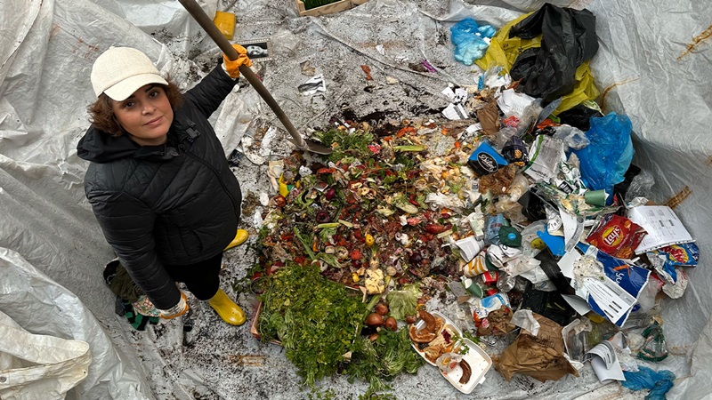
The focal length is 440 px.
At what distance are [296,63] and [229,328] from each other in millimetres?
2575

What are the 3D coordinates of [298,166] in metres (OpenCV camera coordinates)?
(-0.50, -0.29, 3.82)

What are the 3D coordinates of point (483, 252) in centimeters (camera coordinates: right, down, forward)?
(98, 40, 338)

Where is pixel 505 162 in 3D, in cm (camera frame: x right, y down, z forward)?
(121, -31, 356)

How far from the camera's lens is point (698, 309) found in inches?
116

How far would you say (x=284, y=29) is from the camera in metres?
4.54

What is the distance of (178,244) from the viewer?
2301 millimetres

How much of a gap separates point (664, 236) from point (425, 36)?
281cm

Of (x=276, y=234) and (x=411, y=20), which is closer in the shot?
(x=276, y=234)

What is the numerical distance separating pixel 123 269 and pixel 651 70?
4.13m

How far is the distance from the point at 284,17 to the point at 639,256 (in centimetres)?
391

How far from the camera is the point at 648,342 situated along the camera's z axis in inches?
123

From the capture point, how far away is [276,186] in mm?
3736

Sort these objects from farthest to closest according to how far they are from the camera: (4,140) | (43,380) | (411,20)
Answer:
(411,20) → (4,140) → (43,380)

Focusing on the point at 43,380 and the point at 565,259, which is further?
the point at 565,259

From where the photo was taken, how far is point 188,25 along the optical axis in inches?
158

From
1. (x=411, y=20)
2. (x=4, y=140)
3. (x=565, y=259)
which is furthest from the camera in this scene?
(x=411, y=20)

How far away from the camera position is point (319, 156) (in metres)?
3.84

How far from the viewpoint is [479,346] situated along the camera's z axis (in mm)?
3121

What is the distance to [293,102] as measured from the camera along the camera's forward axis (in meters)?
4.15

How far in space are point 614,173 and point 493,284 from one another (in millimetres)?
1250

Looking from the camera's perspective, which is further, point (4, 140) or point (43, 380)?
point (4, 140)

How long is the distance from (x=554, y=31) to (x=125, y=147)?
11.3ft
